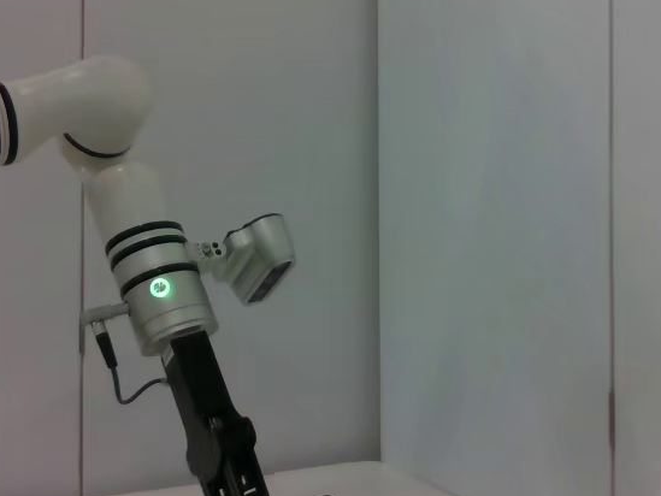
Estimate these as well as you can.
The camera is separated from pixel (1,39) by 770 millimetres.
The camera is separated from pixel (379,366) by 978 millimetres.
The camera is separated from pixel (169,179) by 854 millimetres.
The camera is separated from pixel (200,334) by 507 millimetres.
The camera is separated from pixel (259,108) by 895 millimetres.
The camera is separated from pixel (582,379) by 629 millimetres.
